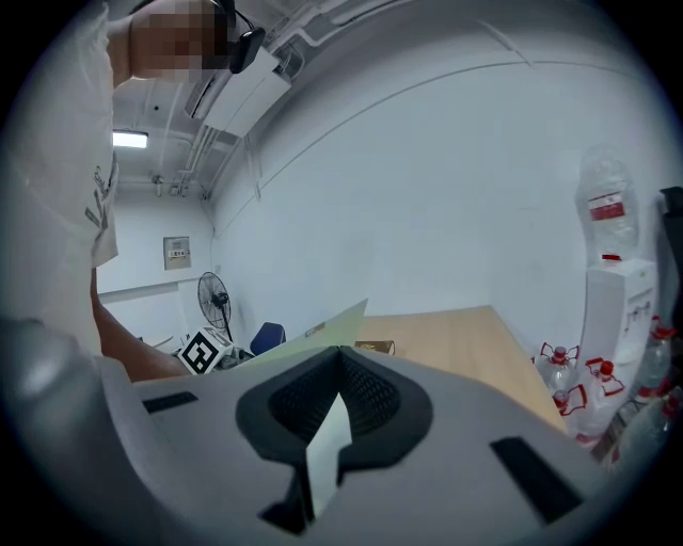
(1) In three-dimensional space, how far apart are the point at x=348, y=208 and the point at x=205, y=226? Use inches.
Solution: 117.1 in.
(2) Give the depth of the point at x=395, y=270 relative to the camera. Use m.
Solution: 0.886 m.
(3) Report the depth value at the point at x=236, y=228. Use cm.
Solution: 193.8 cm.
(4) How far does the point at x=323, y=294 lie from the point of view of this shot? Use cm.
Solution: 118.7 cm.
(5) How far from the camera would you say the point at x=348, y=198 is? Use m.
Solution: 1.001 m.
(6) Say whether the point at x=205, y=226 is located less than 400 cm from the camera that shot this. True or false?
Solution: True.
